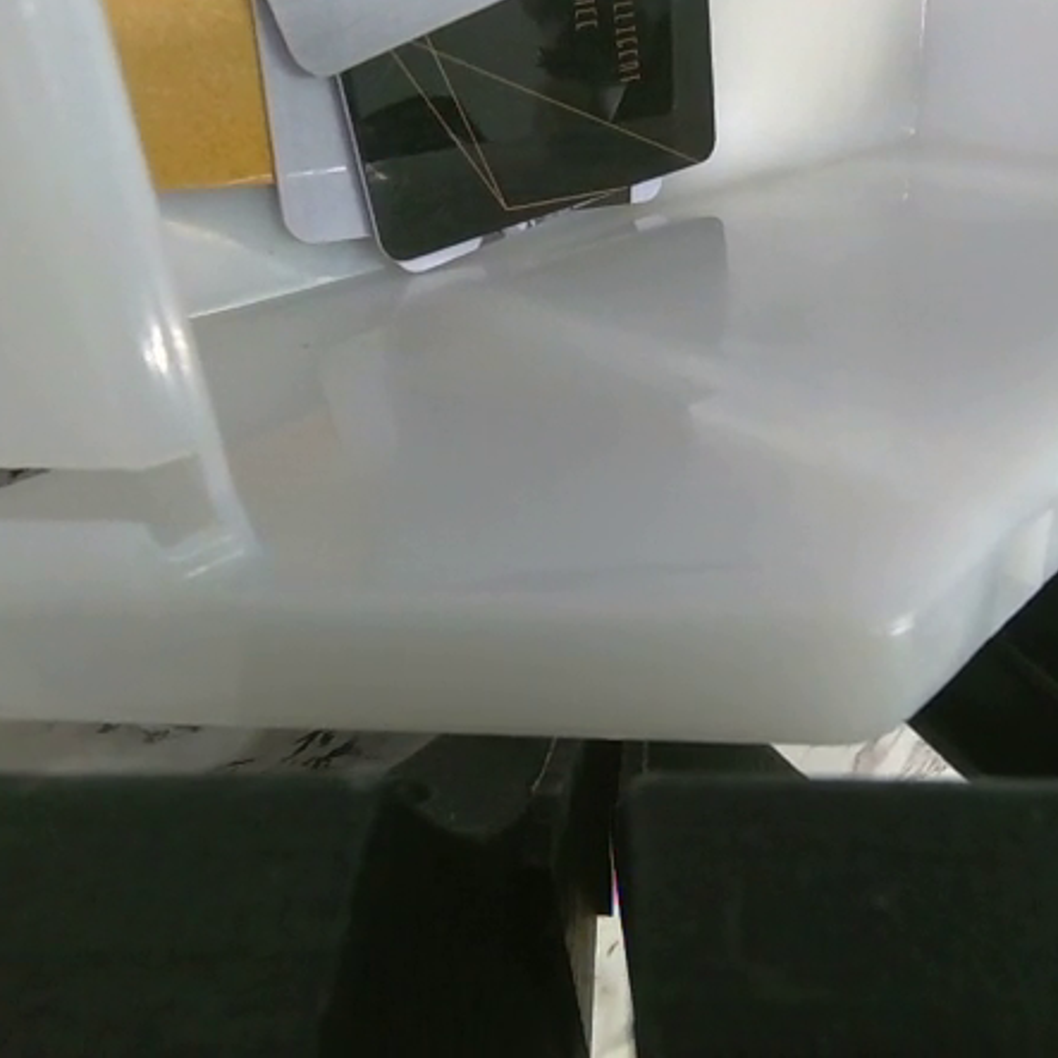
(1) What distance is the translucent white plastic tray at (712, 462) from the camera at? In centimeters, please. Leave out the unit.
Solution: 6.4
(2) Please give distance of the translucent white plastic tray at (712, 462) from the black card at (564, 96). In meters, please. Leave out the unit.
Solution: 0.068
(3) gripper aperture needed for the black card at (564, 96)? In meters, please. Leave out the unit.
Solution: 0.025
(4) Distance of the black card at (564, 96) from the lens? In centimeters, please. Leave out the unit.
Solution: 11.1
